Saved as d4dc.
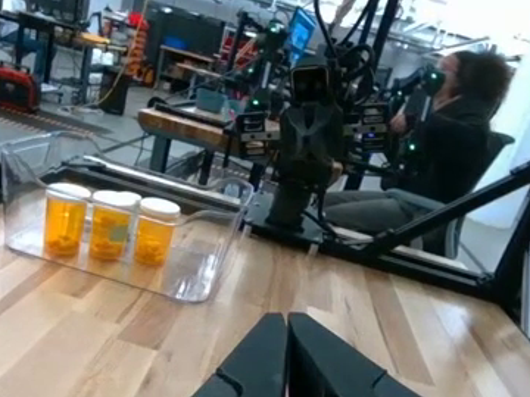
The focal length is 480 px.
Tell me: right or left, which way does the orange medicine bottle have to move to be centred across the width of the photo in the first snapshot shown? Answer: Right
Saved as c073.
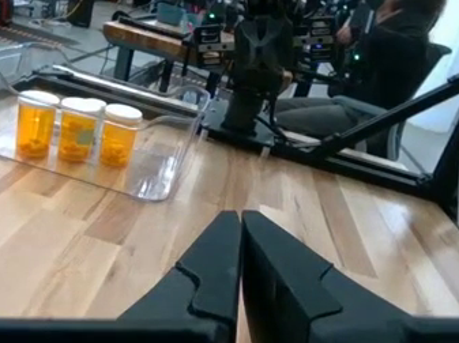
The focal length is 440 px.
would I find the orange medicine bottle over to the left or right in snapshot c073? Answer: Left
